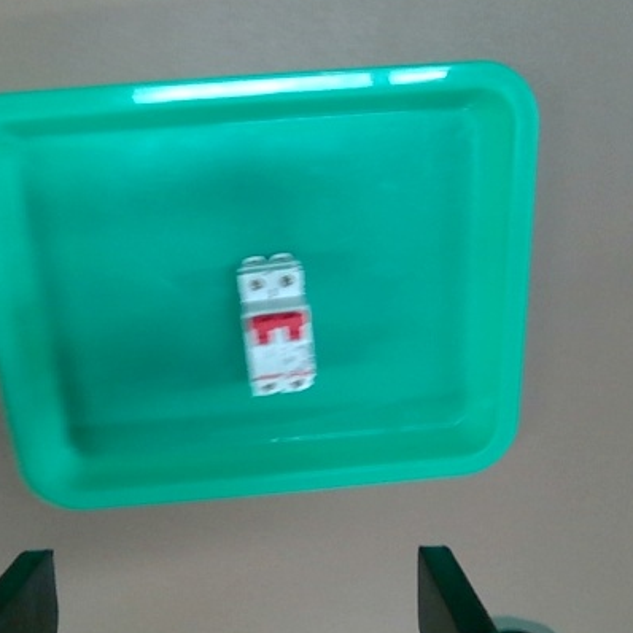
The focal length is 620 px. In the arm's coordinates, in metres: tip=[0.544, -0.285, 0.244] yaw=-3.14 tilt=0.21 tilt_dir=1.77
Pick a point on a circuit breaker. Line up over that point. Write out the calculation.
Circuit breaker: at (277, 328)
Spot straight below the gripper: (240, 305)
Gap right in the image ≈ 0.021 m
Gap up in the image ≈ 0.005 m (as if seen from straight overhead; perspective puts the point's pixel below the landing spot)
Image right, in the arm's axes = (cos(yaw), sin(yaw)) = (cos(-3.14), sin(-3.14)) = (-1.000, -0.002)
Image up, in the arm's axes = (-sin(yaw), cos(yaw)) = (0.002, -1.000)
Move = gap right × image right + gap up × image up = 0.021 × (-1.000, -0.002) + 0.005 × (0.002, -1.000) = (-0.021, -0.005) m
New position = tip + move = (0.544, -0.285) + (-0.021, -0.005) = (0.523, -0.290) m
Length of the move = √((-0.021)² + (-0.005)²) = 0.022 m
Lined up to begin with (within 0.02 m)? 0.022 ≥ 0.02, so no
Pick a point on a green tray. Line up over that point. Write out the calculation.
Green tray: at (21, 269)
Spot straight below the gripper: (240, 305)
Gap right in the image ≈ -0.134 m
Gap up in the image ≈ 0.028 m
Image right, in the arm's axes = (cos(yaw), sin(yaw)) = (cos(-3.14), sin(-3.14)) = (-1.000, -0.002)
Image up, in the arm's axes = (-sin(yaw), cos(yaw)) = (0.002, -1.000)
Move = gap right × image right + gap up × image up = -0.134 × (-1.000, -0.002) + 0.028 × (0.002, -1.000) = (0.134, -0.028) m
New position = tip + move = (0.544, -0.285) + (0.134, -0.028) = (0.678, -0.313) m
Length of the move = √(0.134² + (-0.028)²) = 0.137 m
Lined up to begin with (within 0.02 m)? 0.137 ≥ 0.02, so no
